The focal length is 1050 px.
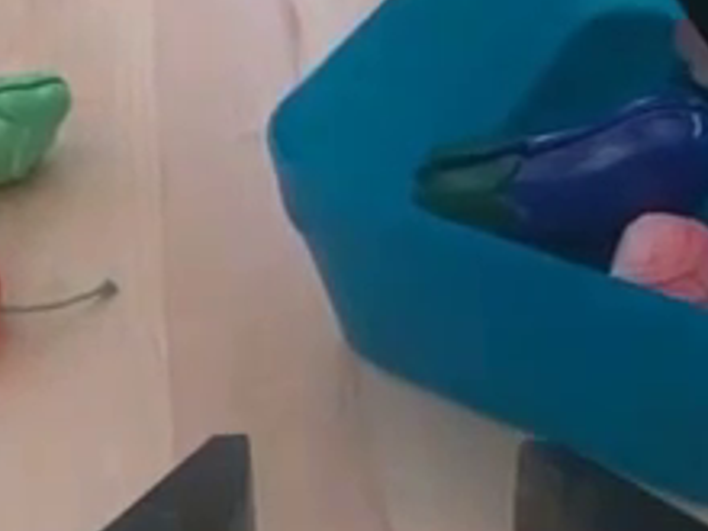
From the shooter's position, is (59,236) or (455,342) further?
(59,236)

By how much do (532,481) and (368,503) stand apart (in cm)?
14.6

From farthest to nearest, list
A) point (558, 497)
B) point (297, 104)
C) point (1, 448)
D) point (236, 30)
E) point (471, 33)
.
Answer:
point (236, 30) → point (471, 33) → point (1, 448) → point (297, 104) → point (558, 497)

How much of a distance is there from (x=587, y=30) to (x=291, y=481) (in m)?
0.19

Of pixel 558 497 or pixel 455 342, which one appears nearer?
pixel 558 497

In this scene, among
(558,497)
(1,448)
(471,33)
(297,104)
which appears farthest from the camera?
(471,33)

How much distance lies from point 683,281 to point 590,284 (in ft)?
0.21

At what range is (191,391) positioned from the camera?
0.877 feet

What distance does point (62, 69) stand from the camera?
371 millimetres

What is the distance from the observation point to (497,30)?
30.4 cm

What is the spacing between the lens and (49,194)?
324mm

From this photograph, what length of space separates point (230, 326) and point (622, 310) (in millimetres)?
119

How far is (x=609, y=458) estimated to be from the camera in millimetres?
233

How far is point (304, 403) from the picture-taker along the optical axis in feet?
0.86

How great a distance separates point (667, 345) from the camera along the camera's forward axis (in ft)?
0.64

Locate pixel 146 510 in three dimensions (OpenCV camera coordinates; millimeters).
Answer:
(-17, 20, 83)

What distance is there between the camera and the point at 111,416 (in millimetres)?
263

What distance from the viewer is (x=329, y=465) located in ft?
0.82

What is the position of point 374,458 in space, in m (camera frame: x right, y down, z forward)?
(0.005, 0.046, 0.250)

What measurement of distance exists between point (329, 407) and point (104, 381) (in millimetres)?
61

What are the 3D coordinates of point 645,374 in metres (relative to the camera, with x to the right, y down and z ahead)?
(0.056, 0.021, 0.206)

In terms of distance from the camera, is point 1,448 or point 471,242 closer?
point 471,242

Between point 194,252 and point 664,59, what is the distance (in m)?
0.16
